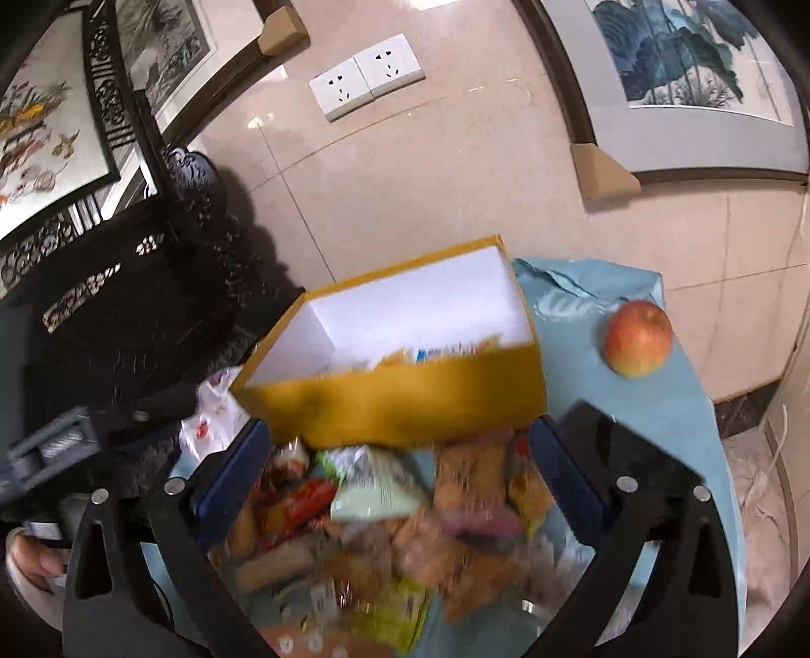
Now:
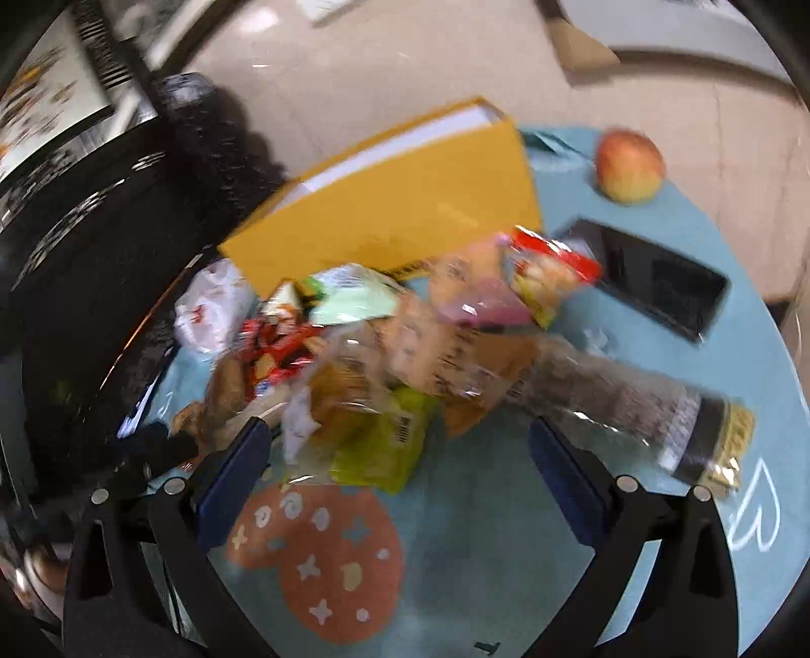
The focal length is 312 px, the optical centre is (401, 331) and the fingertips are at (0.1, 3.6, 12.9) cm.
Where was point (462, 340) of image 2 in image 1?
[461, 561]
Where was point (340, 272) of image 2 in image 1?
[353, 458]
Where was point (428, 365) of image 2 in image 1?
[431, 573]
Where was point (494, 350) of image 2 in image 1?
[486, 570]
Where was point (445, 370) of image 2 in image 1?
[445, 578]
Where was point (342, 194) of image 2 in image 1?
[357, 388]
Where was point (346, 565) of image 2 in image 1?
out of view
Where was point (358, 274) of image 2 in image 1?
[370, 469]
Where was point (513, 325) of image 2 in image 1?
[505, 535]
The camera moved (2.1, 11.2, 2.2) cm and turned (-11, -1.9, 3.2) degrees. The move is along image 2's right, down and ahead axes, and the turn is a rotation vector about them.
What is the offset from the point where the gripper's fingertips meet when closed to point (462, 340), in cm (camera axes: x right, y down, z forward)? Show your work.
In image 1: (461, 561)
Lens distortion: too large to triangulate
Depth ≈ 16.6 cm
Right of the camera = (x − centre x) × depth ÷ focal length = (462 − 401) × 16.6 ÷ 312 = 3.2 cm
Down from the camera = (y − centre y) × depth ÷ focal length = (340 − 331) × 16.6 ÷ 312 = 0.5 cm
From the fingertips = (right, down, depth) − fingertips = (3.2, 0.5, 16.6) − (0.1, 3.6, 12.9) = (3.1, -3.1, 3.7) cm
Is that point where the fingertips would close? no
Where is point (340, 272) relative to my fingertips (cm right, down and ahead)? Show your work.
In image 1: (353, 458)
Lens distortion: too large to triangulate
Depth ≈ 25.6 cm
Right of the camera ≈ -5.2 cm
Down from the camera ≈ -5.0 cm
From the fingertips = (right, down, depth) − fingertips = (-5.2, -5.0, 25.6) − (0.1, 3.6, 12.9) = (-5.3, -8.6, 12.7) cm
Is that point where the fingertips would close? no
